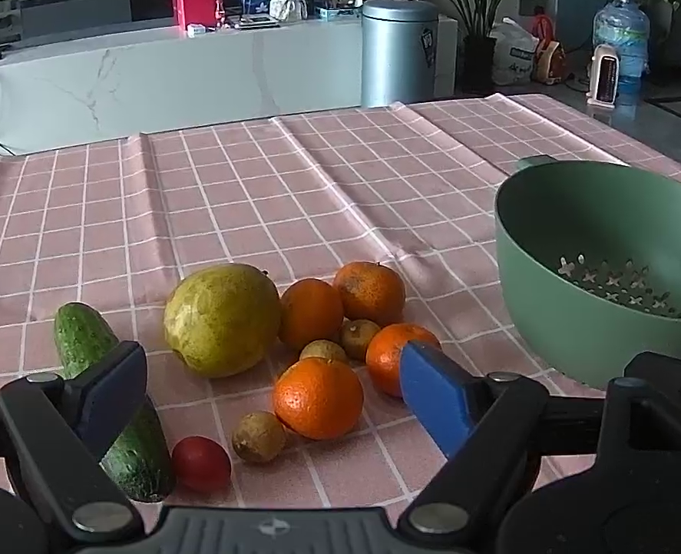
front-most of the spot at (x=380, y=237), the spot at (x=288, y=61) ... The spot at (x=380, y=237)
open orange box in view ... 0
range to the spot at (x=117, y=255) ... 42.6 centimetres
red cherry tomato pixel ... (x=201, y=462)
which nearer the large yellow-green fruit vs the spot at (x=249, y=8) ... The large yellow-green fruit
